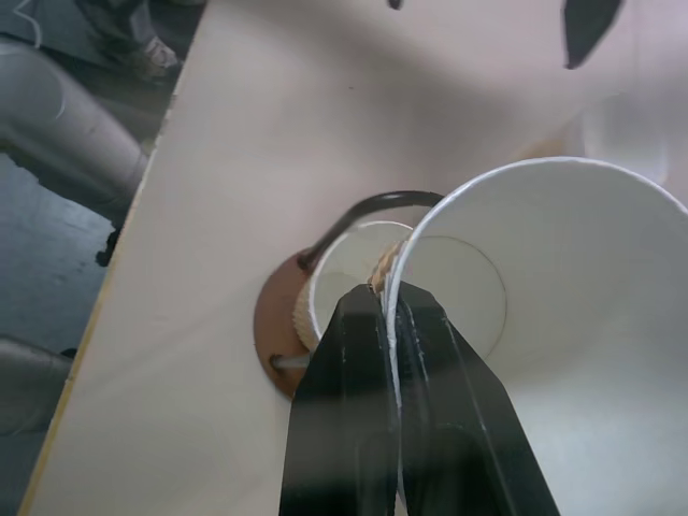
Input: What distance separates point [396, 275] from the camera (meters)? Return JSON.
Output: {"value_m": 0.079}
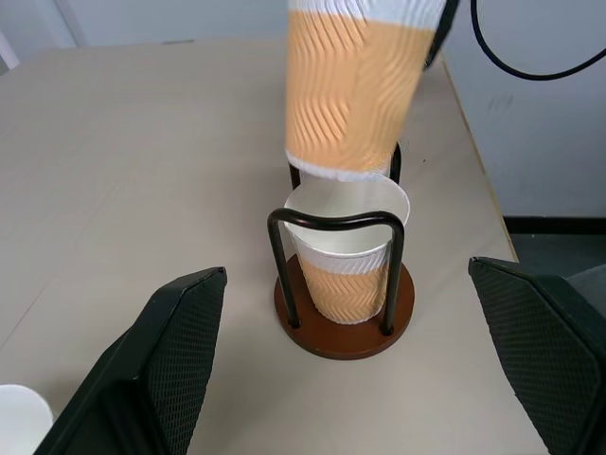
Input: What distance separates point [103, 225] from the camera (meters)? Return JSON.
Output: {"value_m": 0.351}
